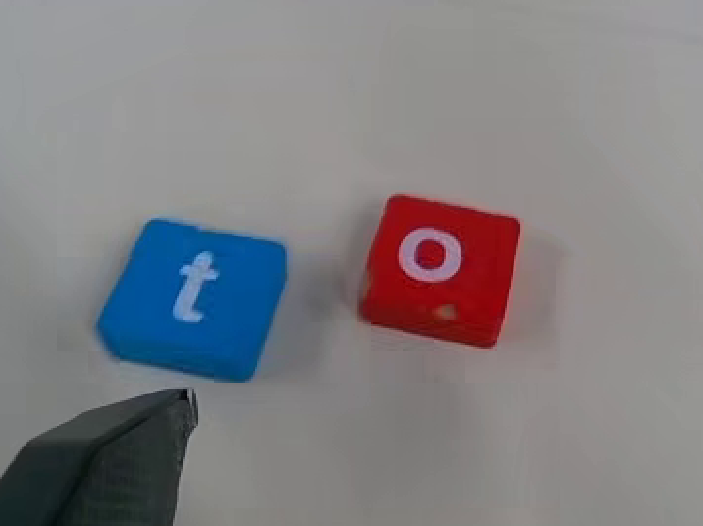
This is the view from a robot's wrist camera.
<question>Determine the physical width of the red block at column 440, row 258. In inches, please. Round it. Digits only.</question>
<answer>1</answer>
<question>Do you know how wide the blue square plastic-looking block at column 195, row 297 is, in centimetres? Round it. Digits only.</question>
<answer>3</answer>
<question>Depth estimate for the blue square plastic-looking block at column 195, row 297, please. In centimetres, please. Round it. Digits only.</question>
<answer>15</answer>
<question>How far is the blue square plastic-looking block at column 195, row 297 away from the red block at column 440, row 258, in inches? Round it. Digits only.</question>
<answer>2</answer>
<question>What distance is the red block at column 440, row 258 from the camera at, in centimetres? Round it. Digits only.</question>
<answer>16</answer>
